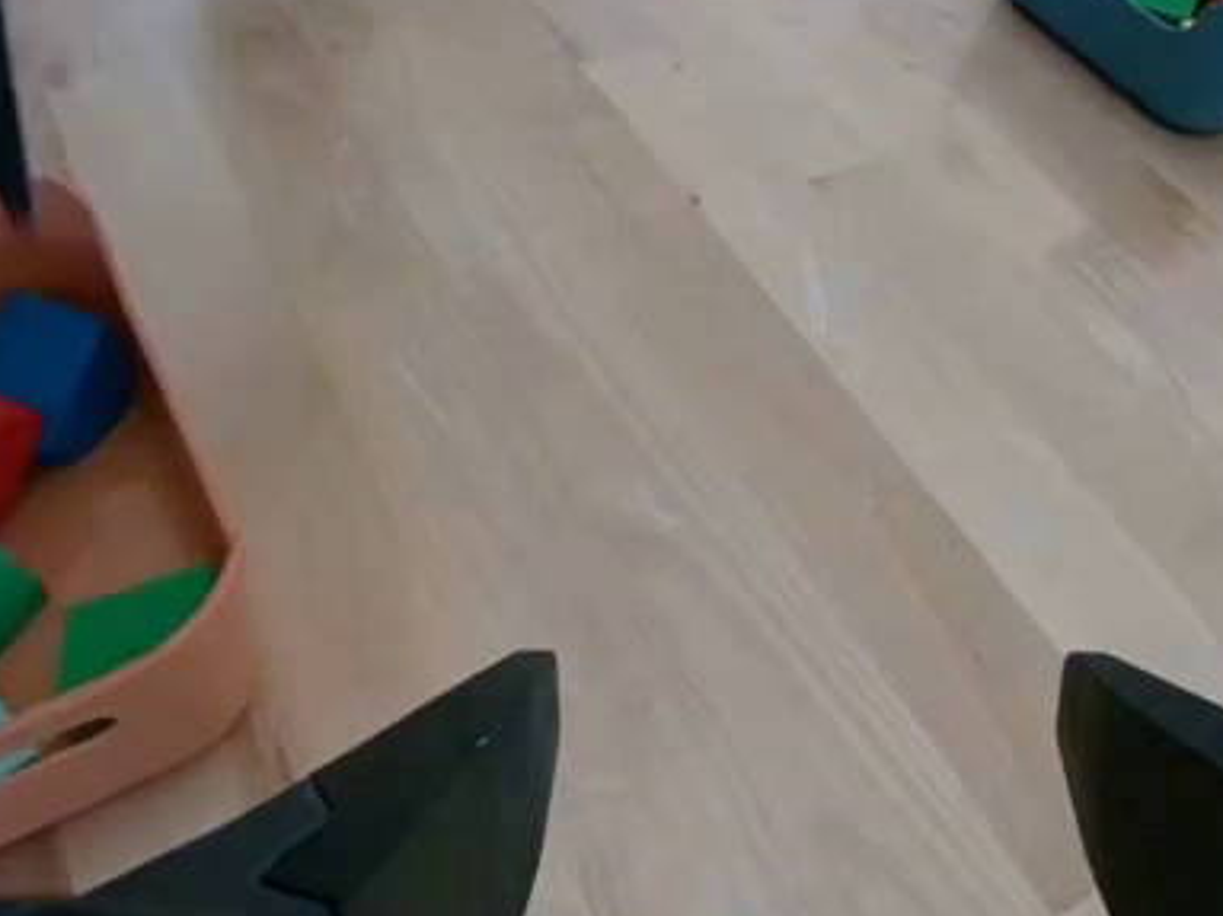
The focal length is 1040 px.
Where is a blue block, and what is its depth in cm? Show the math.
Pixel: (55, 362)
Edge pixels: (20, 400), (101, 319)
Span in the image = √((101 − 20)² + (400 − 319)²) = 115 px
Physical span ≈ 2.8 cm
Distance = focal length × physical span / span in the image = 1040 × 2.8 / 115 = 25.3 cm
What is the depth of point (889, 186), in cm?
39.0
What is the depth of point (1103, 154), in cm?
42.0
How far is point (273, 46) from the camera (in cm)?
39.7
